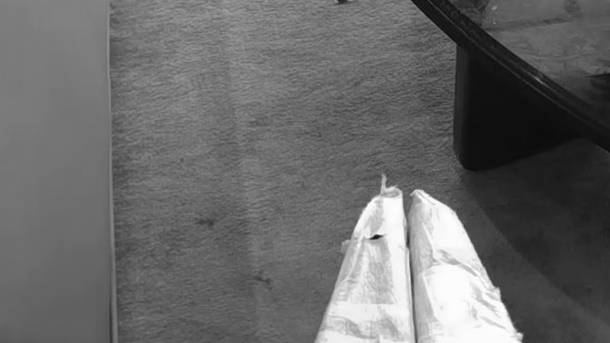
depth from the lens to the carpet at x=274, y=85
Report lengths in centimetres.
91.3
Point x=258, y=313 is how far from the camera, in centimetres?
72.8
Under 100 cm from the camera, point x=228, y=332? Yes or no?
yes
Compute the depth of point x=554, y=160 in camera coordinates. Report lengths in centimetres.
81.8
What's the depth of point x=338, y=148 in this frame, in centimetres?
84.8
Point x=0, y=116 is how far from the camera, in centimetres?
41.0
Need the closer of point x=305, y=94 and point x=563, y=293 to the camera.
point x=563, y=293
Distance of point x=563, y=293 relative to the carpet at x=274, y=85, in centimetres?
50.3
